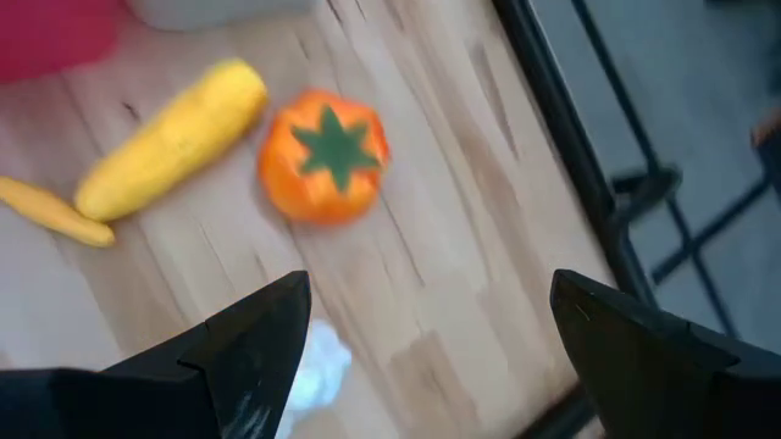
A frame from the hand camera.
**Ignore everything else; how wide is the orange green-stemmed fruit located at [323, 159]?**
approx. 67 millimetres

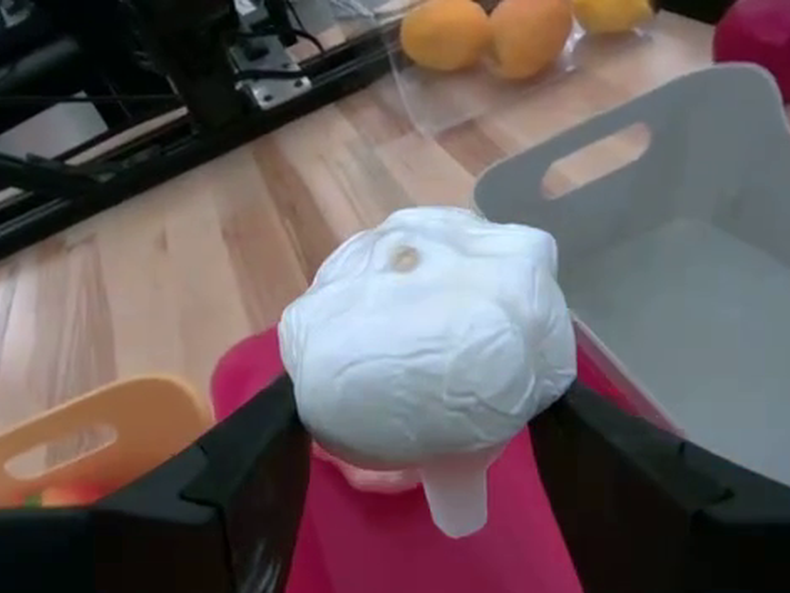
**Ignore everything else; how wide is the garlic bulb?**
approx. 47 millimetres

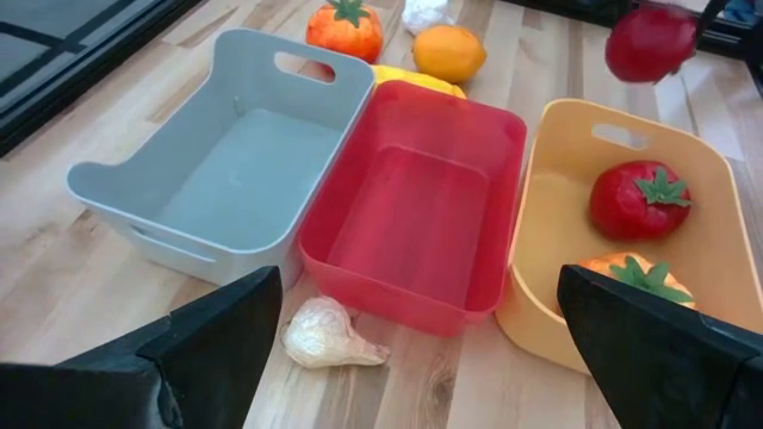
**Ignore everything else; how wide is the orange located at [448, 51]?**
approx. 54 millimetres

